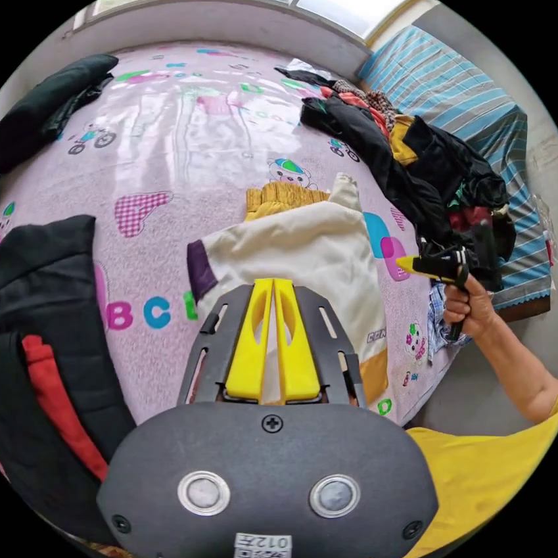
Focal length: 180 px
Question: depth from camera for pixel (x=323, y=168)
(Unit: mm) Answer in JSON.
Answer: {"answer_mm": 621}

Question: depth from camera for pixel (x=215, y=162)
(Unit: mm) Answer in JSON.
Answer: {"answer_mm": 443}

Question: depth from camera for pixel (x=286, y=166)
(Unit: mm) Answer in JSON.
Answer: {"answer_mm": 544}

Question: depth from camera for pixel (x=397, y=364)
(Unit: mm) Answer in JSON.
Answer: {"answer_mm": 535}

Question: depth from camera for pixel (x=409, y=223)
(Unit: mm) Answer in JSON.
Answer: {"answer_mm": 815}

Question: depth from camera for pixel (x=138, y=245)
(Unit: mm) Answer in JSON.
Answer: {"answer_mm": 320}

